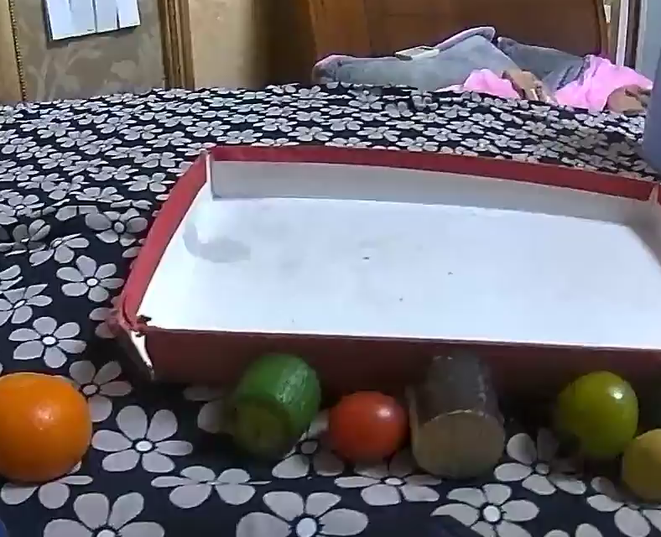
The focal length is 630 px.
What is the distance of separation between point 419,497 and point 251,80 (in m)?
1.238

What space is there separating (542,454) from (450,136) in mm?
400

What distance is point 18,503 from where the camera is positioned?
0.177 meters

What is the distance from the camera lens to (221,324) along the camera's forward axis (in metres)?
0.287

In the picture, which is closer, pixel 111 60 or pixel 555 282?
pixel 555 282

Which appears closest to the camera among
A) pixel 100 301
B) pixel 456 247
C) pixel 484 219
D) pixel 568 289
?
pixel 100 301

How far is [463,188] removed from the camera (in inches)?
15.94

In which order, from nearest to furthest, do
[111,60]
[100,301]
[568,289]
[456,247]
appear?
1. [100,301]
2. [568,289]
3. [456,247]
4. [111,60]

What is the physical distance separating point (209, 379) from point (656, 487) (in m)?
0.179

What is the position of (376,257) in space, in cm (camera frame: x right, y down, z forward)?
(2.5, -0.7, 34.7)

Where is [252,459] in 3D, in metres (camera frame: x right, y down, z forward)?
(-0.028, 0.070, 0.220)

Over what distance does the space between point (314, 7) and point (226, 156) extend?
0.962m

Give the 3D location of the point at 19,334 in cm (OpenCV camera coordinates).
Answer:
(-14.5, 2.8, 26.6)

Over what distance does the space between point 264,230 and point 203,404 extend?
149 millimetres

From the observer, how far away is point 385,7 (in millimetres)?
1412

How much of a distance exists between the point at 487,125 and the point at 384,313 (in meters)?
0.393

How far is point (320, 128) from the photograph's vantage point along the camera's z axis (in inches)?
22.48

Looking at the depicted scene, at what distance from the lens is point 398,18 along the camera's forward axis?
145.5 centimetres

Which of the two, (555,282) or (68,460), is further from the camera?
(555,282)

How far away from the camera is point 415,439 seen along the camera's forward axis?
210mm

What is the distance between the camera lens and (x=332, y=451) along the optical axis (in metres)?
0.226

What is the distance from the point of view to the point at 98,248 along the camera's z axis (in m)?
0.339

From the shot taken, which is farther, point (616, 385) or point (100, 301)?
point (100, 301)
